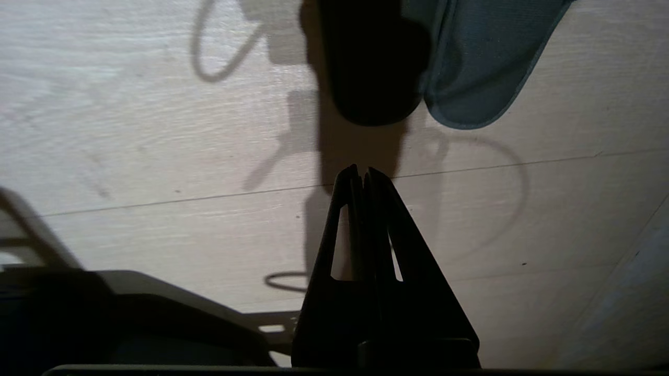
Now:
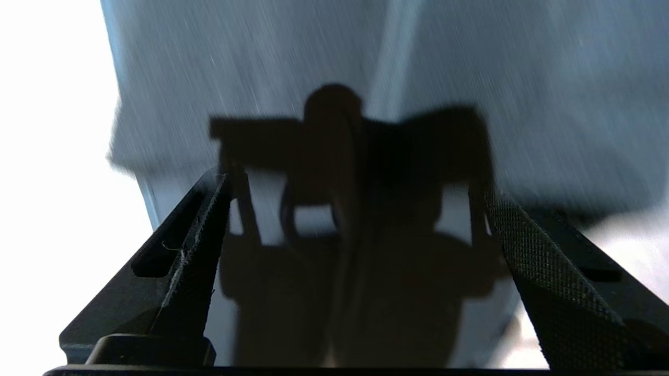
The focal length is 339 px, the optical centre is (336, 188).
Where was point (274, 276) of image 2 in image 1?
[405, 41]
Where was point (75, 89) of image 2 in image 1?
out of view
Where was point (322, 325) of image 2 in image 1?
[430, 71]
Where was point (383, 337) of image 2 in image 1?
[464, 75]
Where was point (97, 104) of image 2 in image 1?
out of view
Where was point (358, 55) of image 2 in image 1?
out of view
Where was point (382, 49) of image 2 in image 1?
out of view
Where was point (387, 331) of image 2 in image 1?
[467, 71]
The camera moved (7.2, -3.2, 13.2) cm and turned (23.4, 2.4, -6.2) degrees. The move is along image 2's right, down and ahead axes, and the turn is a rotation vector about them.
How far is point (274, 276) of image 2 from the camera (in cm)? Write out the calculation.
Same point in image 1: (405, 41)
Lens distortion: small
Corrected for the turn = (405, 41) rotated by (-23.4, -2.4, 6.2) degrees = (392, 195)
Shift in x = 392 - 274 = 118 px
Pixels from centre = 392 - 336 = 56 px
Depth = (focal length * move right - pixels from centre * move ahead) / shift = (339 * 7.2 - 56 * 13.2) / 118 = (2440.8 - 739.2) / 118 = 1701.6 / 118 = 14.4 cm
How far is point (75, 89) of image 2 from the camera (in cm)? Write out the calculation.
Same point in image 1: out of view, so can't triangulate
Depth by eye ~ 12.7 cm
